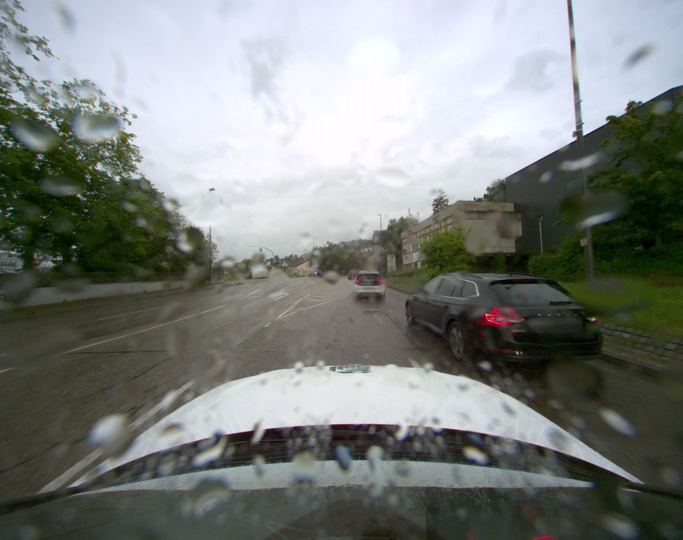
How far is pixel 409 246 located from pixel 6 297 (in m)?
35.4

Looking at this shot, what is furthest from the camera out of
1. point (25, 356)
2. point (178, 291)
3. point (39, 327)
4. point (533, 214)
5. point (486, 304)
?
point (533, 214)

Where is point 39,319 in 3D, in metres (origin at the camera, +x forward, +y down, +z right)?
(9.68, 1.92, -11.62)

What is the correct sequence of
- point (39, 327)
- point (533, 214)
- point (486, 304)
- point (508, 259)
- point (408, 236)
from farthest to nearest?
point (408, 236) → point (508, 259) → point (533, 214) → point (39, 327) → point (486, 304)

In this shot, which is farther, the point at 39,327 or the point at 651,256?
the point at 651,256

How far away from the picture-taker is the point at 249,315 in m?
8.86

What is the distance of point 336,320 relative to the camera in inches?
305

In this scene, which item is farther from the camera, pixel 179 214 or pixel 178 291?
pixel 179 214

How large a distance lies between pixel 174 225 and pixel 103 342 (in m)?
20.5

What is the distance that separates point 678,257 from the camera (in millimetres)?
10107

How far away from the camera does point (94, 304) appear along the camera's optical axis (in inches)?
518

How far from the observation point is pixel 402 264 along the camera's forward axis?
4347 centimetres

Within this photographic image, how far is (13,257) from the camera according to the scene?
41.6ft

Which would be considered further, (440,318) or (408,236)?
(408,236)

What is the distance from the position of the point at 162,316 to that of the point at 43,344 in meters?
3.42

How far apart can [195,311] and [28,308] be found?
8.42 meters

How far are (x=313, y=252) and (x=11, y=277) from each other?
59.8m

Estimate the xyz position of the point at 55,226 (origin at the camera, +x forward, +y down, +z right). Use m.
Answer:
(11.96, -1.95, -13.62)

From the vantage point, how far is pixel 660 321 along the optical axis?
14.5ft

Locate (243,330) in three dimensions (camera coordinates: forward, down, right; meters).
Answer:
(6.63, 1.59, -2.66)

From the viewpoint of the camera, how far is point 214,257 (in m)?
26.4

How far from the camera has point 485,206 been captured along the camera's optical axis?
24.6m

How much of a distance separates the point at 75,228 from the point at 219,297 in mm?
7663
